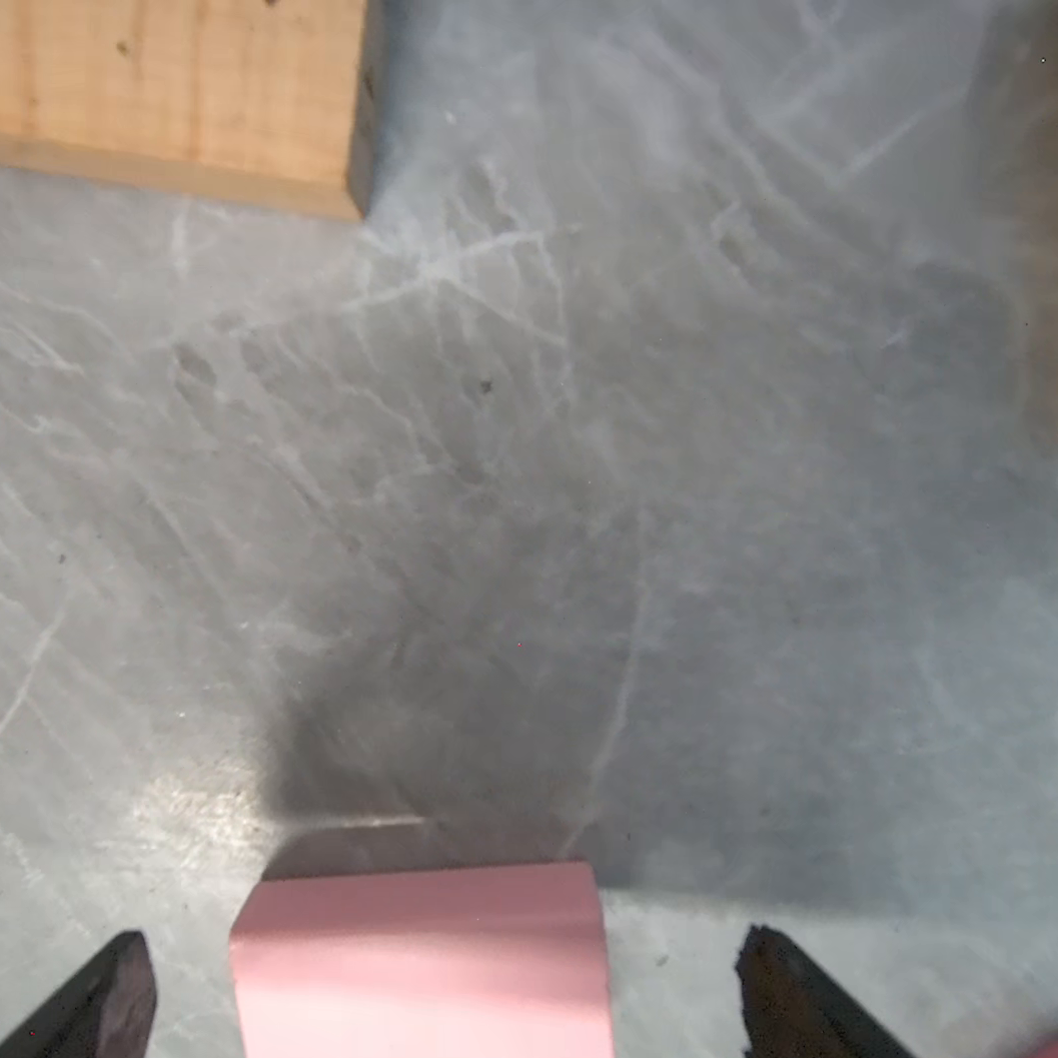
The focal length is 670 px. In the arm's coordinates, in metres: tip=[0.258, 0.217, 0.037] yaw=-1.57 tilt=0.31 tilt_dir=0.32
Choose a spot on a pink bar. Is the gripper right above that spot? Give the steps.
Pink bar: at (423, 987)
Going straight down, the gripper lands at: (448, 910)
Gap right in the image ≈ -0.004 m
Gap up in the image ≈ -0.011 m
Image right, in the arm's axes = (cos(yaw), sin(yaw)) = (cos(-1.57), sin(-1.57)) = (0.001, -1.000)
Image up, in the arm's axes = (-sin(yaw), cos(yaw)) = (1.000, 0.001)
Move = gap right × image right + gap up × image up = -0.004 × (0.001, -1.000) + (-0.011) × (1.000, 0.001) = (-0.011, 0.004) m
Goal = tip + move = (0.258, 0.217) + (-0.011, 0.004) = (0.247, 0.221) m
Length of the move = √((-0.011)² + 0.004²) = 0.012 m
Lined up (within 0.02 m)? 0.012 < 0.02, so yes
